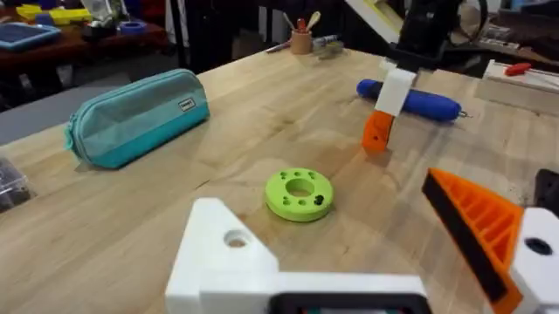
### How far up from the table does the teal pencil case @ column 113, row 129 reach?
0.097 meters

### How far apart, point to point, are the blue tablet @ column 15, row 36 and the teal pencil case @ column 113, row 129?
1.191 meters

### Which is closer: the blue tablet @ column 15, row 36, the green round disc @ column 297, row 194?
the green round disc

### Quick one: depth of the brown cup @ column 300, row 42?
0.927 meters

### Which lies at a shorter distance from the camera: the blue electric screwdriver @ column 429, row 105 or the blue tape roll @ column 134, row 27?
the blue electric screwdriver

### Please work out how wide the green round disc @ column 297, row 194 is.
0.085 meters

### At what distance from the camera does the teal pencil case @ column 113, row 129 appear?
0.449 meters

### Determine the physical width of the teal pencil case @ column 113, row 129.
0.101 meters

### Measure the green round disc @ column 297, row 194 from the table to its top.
0.021 meters

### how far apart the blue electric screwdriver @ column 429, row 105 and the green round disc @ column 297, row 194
0.359 meters

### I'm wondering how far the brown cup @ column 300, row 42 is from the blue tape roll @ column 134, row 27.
0.980 meters

